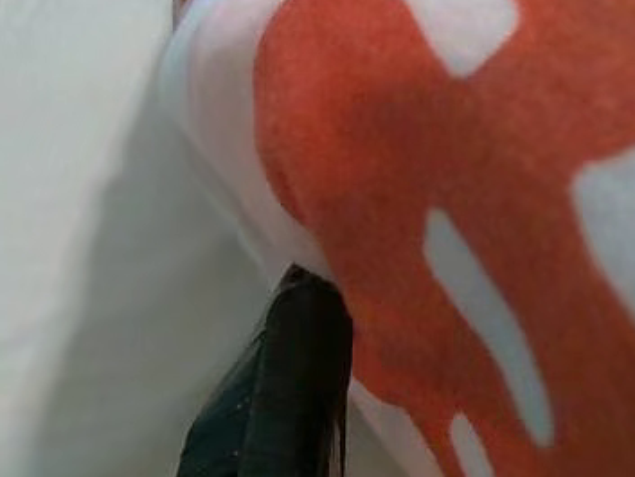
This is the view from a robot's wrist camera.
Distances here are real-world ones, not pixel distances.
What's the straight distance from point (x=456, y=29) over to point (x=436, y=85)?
Roughly 0.5cm.
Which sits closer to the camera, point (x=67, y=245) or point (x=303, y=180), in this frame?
That would be point (x=303, y=180).
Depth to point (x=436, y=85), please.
6.3cm or so.
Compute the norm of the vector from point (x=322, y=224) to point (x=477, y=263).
They're about 1.7cm apart.
